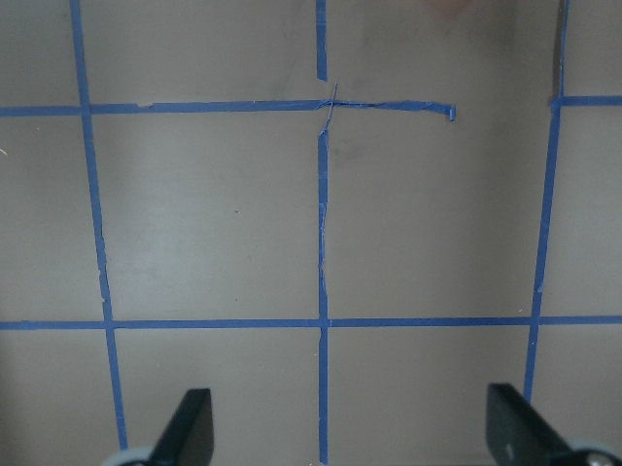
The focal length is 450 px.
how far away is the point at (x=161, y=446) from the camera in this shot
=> roughly 11.2 cm
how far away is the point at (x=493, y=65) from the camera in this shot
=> roughly 44.9 cm
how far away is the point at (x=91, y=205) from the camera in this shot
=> roughly 48.6 cm
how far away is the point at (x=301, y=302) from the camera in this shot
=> roughly 50.7 cm
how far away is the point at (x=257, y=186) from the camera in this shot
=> roughly 47.9 cm
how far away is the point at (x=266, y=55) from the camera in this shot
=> roughly 45.0 cm
